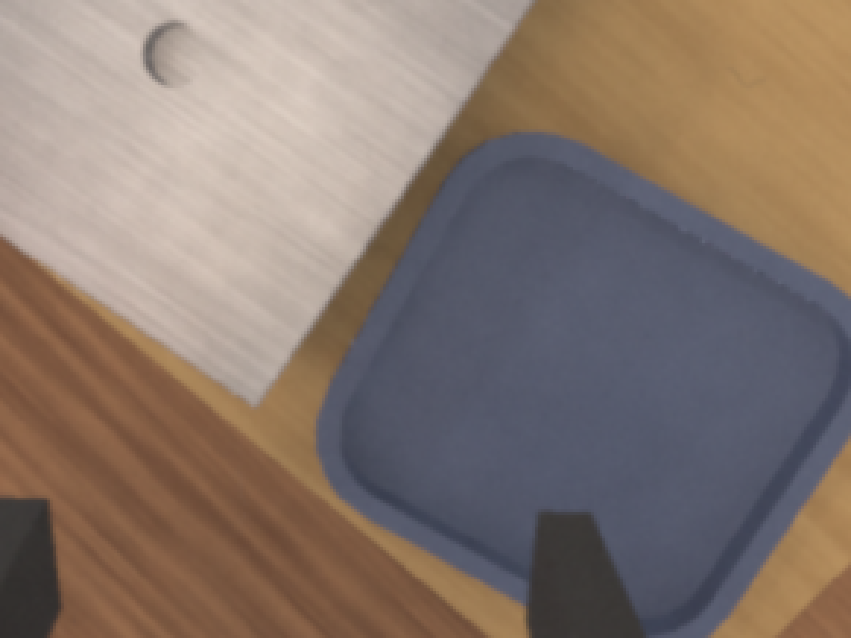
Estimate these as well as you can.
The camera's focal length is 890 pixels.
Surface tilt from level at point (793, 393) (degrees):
0°
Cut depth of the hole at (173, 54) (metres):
0.006m
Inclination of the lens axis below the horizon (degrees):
78°
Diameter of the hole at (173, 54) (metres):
0.012m
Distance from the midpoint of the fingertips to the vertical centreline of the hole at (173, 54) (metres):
0.085m
